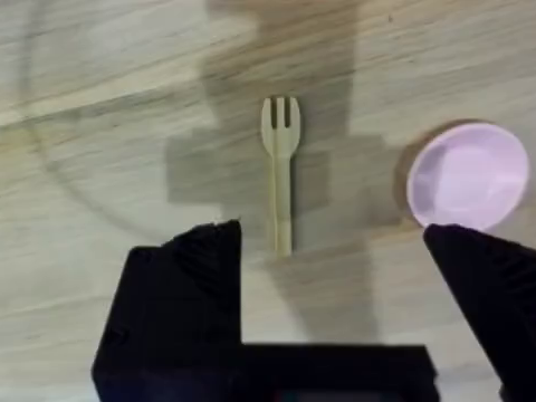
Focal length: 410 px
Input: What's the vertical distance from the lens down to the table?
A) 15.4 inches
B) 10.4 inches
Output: B
